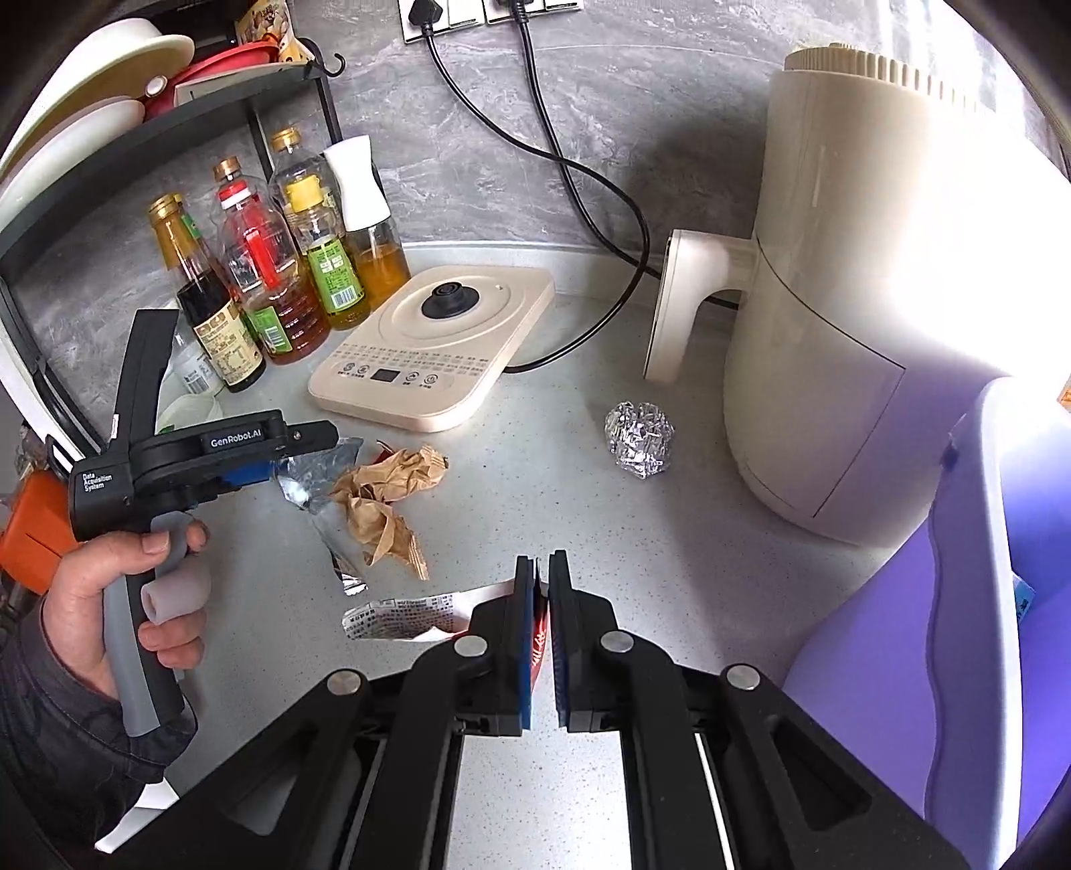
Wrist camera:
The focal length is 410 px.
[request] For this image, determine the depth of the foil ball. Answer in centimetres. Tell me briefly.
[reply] About 23.3 cm.
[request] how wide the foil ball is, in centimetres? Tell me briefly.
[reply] Close to 4.1 cm.
